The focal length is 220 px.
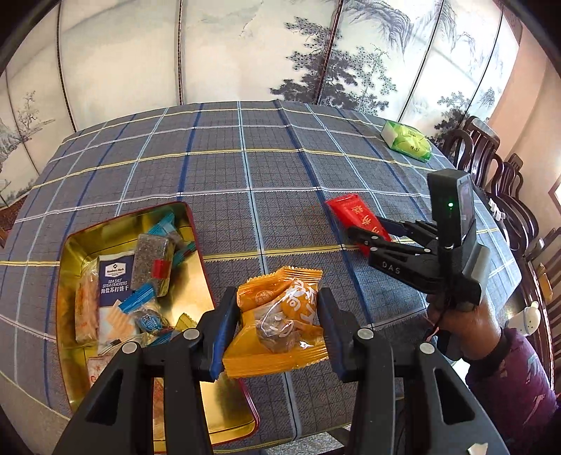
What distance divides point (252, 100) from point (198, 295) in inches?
27.81

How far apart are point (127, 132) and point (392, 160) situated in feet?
2.13

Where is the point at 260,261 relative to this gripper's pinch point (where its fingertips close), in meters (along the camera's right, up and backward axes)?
(-0.021, 0.008, -0.114)

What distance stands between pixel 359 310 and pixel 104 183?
444 millimetres

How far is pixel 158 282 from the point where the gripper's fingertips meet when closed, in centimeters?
12.6

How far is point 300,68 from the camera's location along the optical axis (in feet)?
1.87

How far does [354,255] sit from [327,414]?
195mm

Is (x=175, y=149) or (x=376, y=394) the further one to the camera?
(x=175, y=149)

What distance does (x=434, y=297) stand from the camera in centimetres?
16.4

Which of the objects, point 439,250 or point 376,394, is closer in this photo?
point 376,394

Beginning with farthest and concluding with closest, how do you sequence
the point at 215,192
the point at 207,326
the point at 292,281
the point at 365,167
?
the point at 365,167, the point at 215,192, the point at 292,281, the point at 207,326

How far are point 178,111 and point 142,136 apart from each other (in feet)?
0.48

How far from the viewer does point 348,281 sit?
0.24 metres

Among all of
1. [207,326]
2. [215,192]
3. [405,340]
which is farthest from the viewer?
[215,192]

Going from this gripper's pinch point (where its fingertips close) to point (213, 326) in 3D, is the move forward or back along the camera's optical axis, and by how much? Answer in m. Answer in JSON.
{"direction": "back", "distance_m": 0.051}

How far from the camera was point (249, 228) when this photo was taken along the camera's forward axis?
0.27 metres

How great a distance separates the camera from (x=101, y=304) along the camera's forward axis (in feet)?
0.53

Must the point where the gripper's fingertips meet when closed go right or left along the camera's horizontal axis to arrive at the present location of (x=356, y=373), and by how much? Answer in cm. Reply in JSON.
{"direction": "right", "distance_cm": 2.7}

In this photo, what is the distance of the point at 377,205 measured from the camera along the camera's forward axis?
0.33 meters

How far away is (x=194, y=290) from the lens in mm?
213

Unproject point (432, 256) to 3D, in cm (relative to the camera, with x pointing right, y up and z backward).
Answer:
(14.7, -1.7, -16.8)

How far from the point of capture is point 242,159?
351 mm

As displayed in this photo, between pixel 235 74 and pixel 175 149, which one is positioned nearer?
pixel 175 149

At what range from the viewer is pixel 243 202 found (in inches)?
11.59

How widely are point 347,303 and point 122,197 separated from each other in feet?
1.17

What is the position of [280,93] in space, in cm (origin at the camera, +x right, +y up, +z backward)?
(0.4, 51.7, -64.4)

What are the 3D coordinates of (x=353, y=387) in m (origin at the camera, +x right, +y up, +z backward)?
(0.077, -0.154, -0.173)
